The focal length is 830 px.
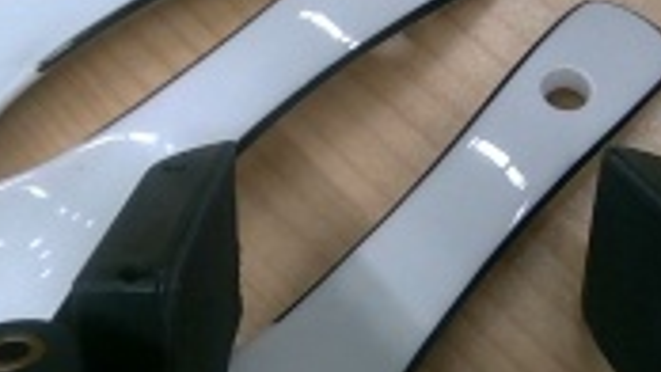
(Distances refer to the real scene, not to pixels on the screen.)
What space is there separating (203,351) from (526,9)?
77 millimetres

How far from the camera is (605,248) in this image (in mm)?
92

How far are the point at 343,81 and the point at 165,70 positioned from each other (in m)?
0.029

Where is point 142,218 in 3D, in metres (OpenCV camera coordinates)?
(-0.018, 0.003, 0.079)

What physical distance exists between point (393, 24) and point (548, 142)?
0.029m

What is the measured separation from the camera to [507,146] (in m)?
0.110

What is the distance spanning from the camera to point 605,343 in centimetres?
10.4

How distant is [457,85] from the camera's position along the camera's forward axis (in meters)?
0.124

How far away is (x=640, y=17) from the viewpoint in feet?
0.394

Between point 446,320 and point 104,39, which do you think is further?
point 104,39

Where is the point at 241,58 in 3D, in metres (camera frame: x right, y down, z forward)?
(-0.013, -0.018, 0.119)

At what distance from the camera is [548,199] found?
10.8 cm

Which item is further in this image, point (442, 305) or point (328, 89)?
point (328, 89)

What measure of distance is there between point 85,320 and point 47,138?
2.71 inches

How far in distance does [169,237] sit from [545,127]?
0.058 metres

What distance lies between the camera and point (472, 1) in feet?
0.420

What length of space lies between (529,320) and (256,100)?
0.049 meters

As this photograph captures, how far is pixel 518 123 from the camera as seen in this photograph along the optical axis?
11.1cm

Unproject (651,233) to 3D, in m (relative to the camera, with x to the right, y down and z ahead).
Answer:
(0.031, 0.005, 0.080)

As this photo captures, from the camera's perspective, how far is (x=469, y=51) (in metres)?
0.125

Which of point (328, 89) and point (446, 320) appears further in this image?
point (328, 89)
